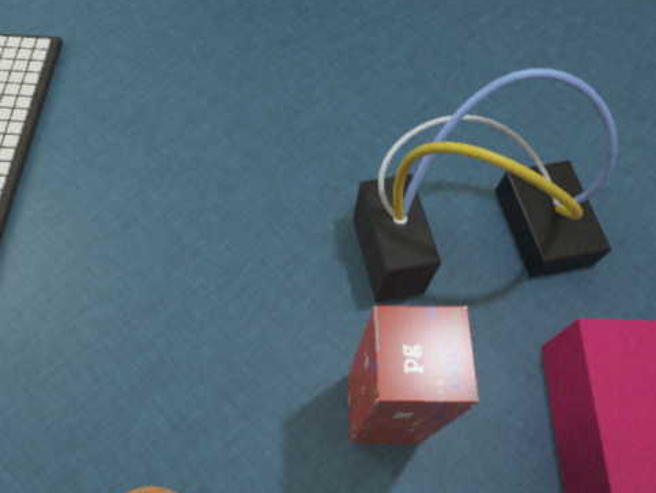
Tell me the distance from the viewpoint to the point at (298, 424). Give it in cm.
59.8cm
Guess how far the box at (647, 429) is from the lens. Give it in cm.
52.5cm
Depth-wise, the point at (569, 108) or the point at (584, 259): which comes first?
the point at (584, 259)
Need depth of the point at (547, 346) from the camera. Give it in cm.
63.1cm
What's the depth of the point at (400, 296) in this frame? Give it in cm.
65.2cm
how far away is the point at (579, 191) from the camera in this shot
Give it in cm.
67.6cm
